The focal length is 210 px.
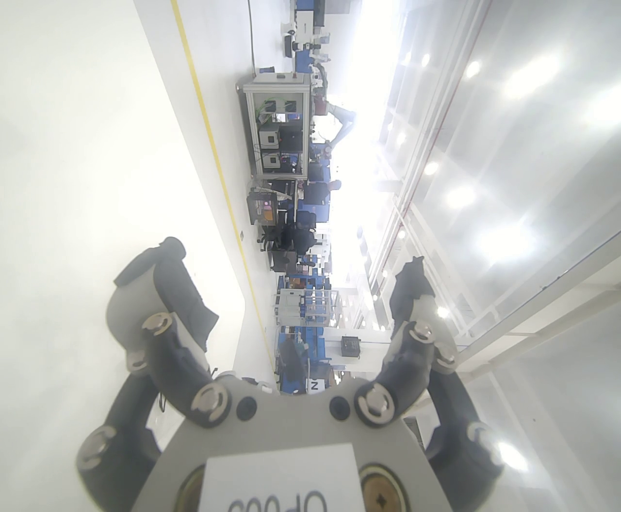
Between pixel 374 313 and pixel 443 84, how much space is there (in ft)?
19.102

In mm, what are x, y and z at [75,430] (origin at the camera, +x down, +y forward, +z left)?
(204, 251, 258)

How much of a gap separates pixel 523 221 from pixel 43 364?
14.722ft

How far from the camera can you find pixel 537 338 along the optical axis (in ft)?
8.830

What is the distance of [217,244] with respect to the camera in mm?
642

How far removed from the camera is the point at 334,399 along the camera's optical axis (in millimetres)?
71

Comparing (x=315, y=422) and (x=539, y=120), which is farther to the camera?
(x=539, y=120)

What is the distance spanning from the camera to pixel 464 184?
4.317 metres

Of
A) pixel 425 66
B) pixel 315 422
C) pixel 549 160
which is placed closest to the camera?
pixel 315 422

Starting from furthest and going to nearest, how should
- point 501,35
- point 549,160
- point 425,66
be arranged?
point 425,66, point 501,35, point 549,160

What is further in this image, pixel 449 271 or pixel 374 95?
pixel 374 95

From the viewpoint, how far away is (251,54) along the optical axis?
300.5cm

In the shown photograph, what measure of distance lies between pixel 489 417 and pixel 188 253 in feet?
20.938

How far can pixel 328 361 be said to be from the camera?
553.7 centimetres

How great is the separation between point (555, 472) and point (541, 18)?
20.905ft

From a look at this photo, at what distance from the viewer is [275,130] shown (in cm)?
290.3

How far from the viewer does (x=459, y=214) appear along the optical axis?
4.468m

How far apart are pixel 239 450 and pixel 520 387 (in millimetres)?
6017

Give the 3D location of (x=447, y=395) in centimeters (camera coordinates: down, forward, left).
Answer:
(5.4, 8.2, -5.6)

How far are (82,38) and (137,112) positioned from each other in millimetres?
89

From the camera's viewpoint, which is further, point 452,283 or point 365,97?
point 365,97

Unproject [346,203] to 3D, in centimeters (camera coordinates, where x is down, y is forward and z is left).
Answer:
(-152.2, 651.0, -144.4)

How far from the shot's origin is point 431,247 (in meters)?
5.175
